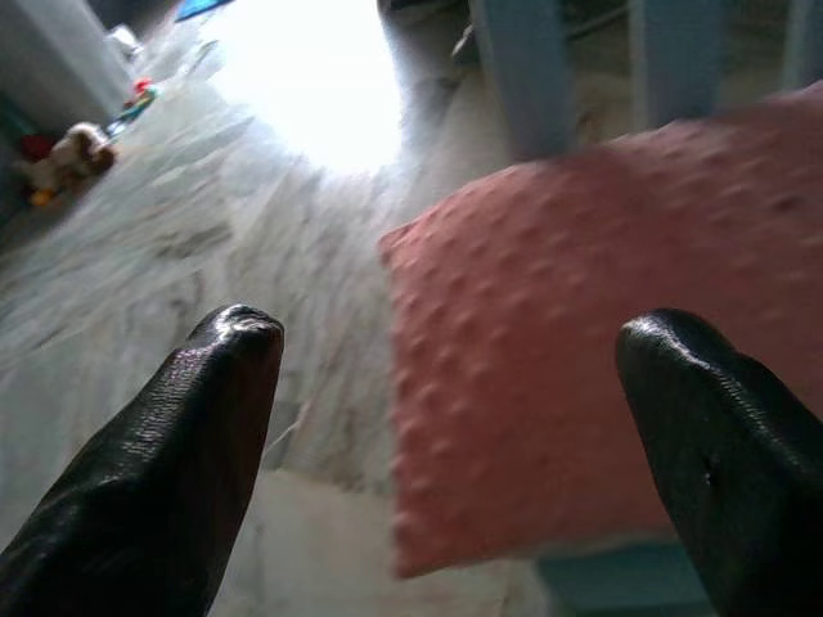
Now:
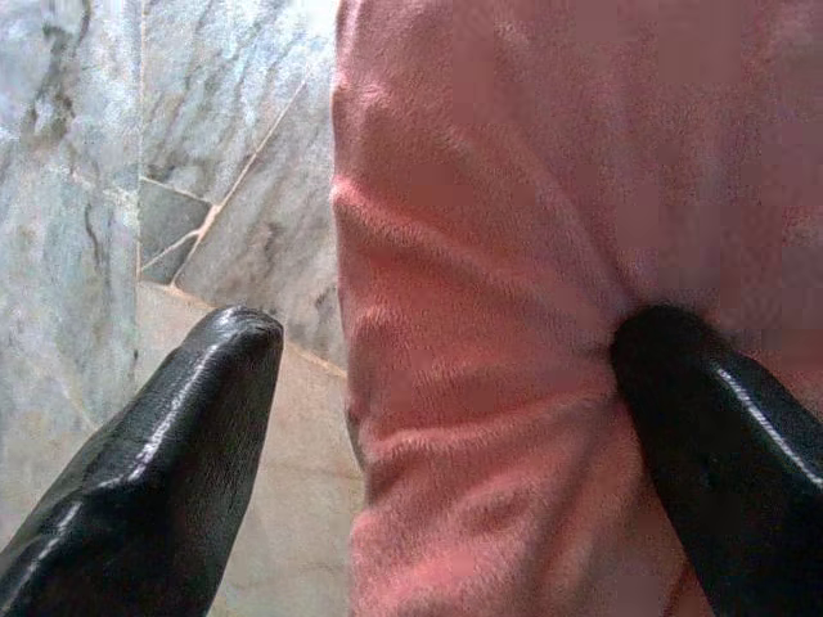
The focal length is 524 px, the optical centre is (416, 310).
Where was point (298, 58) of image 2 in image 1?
[350, 289]
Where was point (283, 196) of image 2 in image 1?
[354, 387]
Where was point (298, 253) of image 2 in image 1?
[372, 427]
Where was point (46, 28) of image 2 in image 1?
[172, 302]
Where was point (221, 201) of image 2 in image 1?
[309, 399]
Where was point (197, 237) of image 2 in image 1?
[294, 429]
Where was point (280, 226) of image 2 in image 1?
[356, 410]
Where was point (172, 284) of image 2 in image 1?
[281, 469]
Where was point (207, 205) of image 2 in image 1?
[299, 404]
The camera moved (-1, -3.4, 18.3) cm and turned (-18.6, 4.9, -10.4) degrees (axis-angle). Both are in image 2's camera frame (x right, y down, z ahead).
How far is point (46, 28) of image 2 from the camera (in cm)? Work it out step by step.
Match in image 1: (172, 302)
Lens distortion: small
Without the rotation = (172, 302) rotated by (18.6, -4.9, 10.4) degrees = (116, 65)
Shift in x = 116 − 46 = 70 px
Pixels from centre = 116 − 416 = -300 px
Depth = (focal length × move right − pixels from centre × move ahead) / shift = (524 × (-1) − (-300) × 18.3) / 70 = (-524 − (-5490)) / 70 = 4966 / 70 = 70.9 cm
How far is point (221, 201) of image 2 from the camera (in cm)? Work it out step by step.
Match in image 1: (309, 399)
Lens distortion: small
Without the rotation = (309, 399) rotated by (18.6, -4.9, 10.4) degrees = (262, 203)
Shift in x = 262 − 221 = 41 px
Pixels from centre = 262 − 416 = -154 px
Depth = (focal length × move right − pixels from centre × move ahead) / shift = (524 × (-1) − (-154) × 18.3) / 41 = (-524 − (-2818.2)) / 41 = 2294.2 / 41 = 56.0 cm
